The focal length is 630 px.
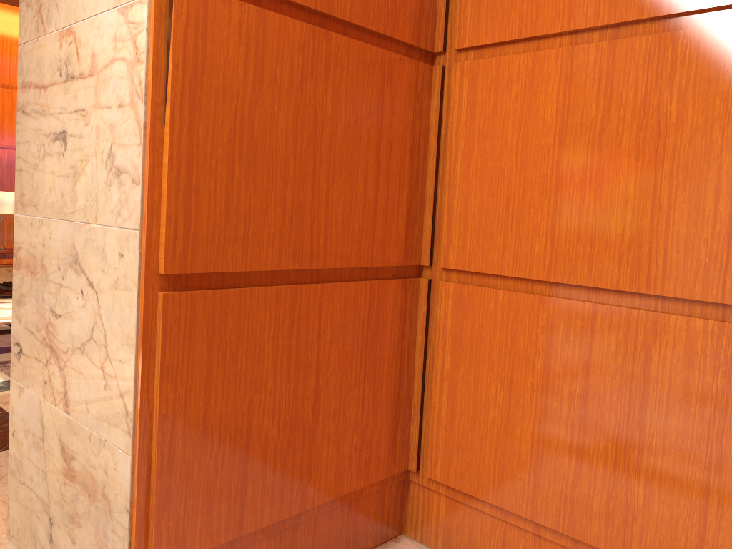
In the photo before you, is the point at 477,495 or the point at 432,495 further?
the point at 432,495

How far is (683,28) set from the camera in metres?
1.79

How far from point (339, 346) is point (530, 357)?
0.64 meters

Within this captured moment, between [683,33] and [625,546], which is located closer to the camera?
[683,33]

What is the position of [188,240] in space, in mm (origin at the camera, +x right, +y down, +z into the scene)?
(-473, -23, 1688)

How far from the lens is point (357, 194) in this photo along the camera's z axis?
2.14 meters

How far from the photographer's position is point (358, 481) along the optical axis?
2.26m

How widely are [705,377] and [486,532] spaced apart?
98 centimetres

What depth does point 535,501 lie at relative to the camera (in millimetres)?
2093

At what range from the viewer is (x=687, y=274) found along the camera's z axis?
1771 millimetres

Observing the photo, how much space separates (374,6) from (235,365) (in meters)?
1.25

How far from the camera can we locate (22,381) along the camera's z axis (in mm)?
2227

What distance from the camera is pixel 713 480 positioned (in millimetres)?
1726

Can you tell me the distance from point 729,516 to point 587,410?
1.47ft

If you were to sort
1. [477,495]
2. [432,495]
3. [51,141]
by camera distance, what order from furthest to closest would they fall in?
1. [432,495]
2. [477,495]
3. [51,141]

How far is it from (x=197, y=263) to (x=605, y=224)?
121 cm

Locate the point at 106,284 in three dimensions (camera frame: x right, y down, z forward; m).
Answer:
(-0.72, 0.10, 1.77)

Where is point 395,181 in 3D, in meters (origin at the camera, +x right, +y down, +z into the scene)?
(0.11, -0.24, 2.27)

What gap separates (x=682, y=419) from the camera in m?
1.78

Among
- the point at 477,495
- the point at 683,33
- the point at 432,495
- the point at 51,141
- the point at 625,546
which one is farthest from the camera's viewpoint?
the point at 432,495

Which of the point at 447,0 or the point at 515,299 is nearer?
the point at 515,299

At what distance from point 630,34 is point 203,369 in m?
1.59

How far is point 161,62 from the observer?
1619mm
